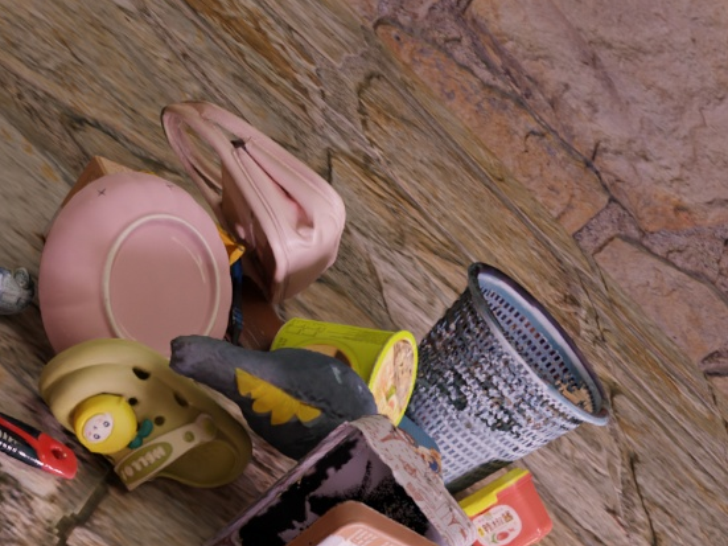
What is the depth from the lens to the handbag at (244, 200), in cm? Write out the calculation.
Edge pixels: (184, 101), (303, 292)
Actual size across the view ≈ 23.6 cm
Apparent size = √((303 − 184)² + (292 − 101)²) = 225 px
Focal length ≈ 1210 px
Distance from the camera = focal length × actual size ÷ apparent size = 1210 × 23.6 ÷ 225 = 126.9 cm
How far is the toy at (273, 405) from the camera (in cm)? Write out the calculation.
Edge pixels: (176, 337), (317, 446)
Actual size across the view ≈ 15.0 cm
Apparent size = √((317 − 176)² + (446 − 337)²) = 178 px
Distance from the camera = focal length × actual size ÷ apparent size = 1210 × 15.0 ÷ 178 = 102.0 cm
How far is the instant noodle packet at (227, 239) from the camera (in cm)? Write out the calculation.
Edge pixels: (170, 183), (232, 264)
Actual size across the view ≈ 10.6 cm
Apparent size = √((232 − 170)² + (264 − 183)²) = 102 px
Distance from the camera = focal length × actual size ÷ apparent size = 1210 × 10.6 ÷ 102 = 125.7 cm
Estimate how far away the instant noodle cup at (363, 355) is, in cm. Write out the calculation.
Edge pixels: (280, 326), (408, 404)
Actual size across the view ≈ 14.8 cm
Apparent size = √((408 − 280)² + (404 − 326)²) = 150 px
Distance from the camera = focal length × actual size ÷ apparent size = 1210 × 14.8 ÷ 150 = 119.4 cm
